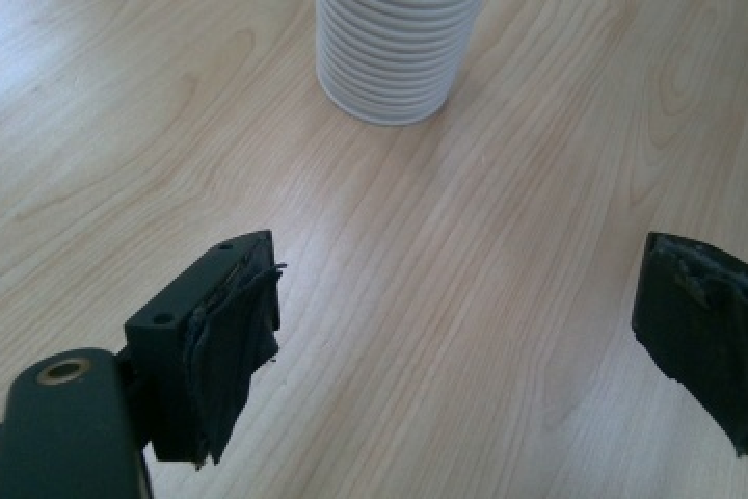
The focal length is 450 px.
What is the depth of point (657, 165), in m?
0.251
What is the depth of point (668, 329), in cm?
7.2
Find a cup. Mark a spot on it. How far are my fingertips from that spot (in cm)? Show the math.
Where the fingertips would meet: pixel (449, 279), depth ≈ 11.4 cm
Cup: pixel (391, 42), depth ≈ 18.4 cm
Ahead = object depth − fingertip depth = 18.4 − 11.4 = 7.0 cm
Right of the fingertips ≈ -1.8 cm
Down from the fingertips ≈ -9.2 cm
Total distance = √(ahead² + right² + down²) = √(7.0² + (-1.8)² + (-9.2)²) = 11.7 cm
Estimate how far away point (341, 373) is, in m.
0.177
